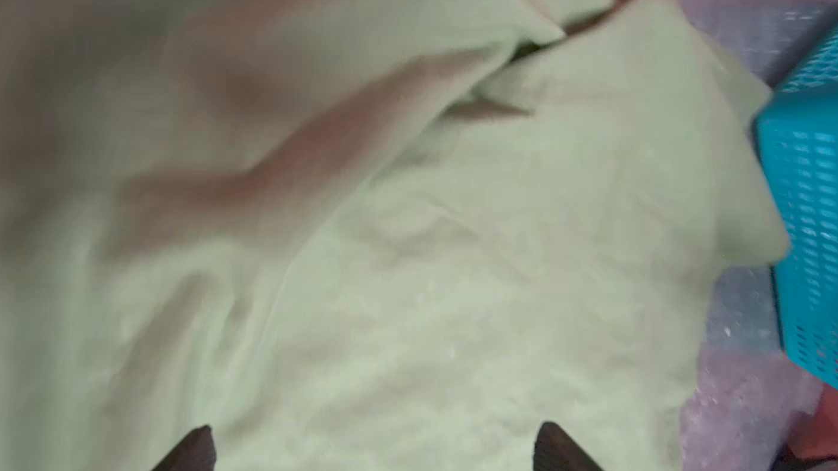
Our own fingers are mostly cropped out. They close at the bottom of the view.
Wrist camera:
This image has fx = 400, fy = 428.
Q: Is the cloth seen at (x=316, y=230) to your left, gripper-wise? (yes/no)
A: yes
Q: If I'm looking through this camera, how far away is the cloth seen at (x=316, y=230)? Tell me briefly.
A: Depth: 7.2 inches.
